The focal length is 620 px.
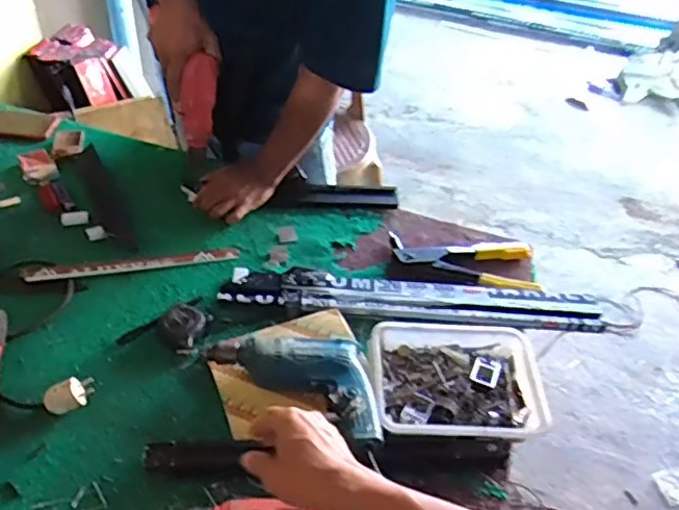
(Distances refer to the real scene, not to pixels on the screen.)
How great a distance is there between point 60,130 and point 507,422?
1.001 metres

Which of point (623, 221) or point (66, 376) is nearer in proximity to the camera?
point (66, 376)

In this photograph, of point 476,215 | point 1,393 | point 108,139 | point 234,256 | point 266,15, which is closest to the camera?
point 1,393

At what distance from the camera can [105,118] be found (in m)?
1.495

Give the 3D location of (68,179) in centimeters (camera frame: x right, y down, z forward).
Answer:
(-50.2, -14.0, 112.0)

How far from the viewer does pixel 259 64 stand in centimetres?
98.1

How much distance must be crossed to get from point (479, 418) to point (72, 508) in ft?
1.699

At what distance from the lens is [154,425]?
2.606 ft

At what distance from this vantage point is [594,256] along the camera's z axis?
7.375 feet

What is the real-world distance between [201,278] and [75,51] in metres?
0.799

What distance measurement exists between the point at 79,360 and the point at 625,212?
2.267 metres

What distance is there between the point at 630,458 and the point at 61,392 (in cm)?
143.9

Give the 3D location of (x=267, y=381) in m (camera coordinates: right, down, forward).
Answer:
(-0.096, 0.169, 0.823)

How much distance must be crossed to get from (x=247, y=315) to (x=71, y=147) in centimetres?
54.2

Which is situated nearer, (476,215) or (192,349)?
(192,349)

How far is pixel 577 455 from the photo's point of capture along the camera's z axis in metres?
1.616

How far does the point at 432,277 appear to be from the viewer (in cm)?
102.9

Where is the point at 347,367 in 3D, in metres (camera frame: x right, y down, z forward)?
(0.011, 0.147, 0.807)

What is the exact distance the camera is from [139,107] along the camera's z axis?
153.5 centimetres

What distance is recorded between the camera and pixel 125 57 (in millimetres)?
1596

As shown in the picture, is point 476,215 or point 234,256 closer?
point 234,256

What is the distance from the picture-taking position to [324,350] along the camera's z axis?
2.703 ft

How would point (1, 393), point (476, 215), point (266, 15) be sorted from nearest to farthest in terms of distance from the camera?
1. point (1, 393)
2. point (266, 15)
3. point (476, 215)
